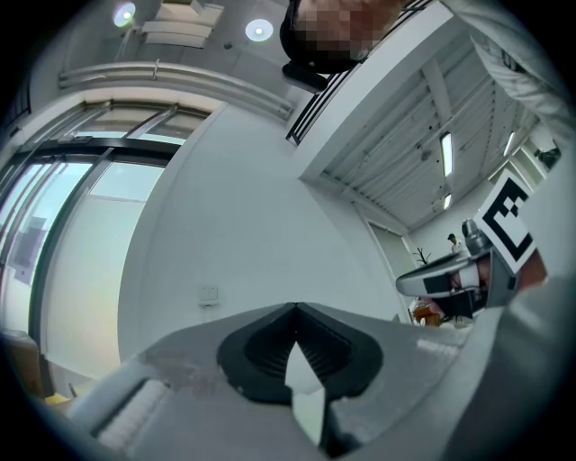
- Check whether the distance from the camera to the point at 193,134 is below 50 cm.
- No.
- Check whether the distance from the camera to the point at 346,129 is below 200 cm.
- Yes.
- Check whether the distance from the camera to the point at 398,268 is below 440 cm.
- Yes.
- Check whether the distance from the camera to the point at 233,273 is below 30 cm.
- No.
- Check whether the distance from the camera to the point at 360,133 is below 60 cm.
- No.
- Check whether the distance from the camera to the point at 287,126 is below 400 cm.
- Yes.
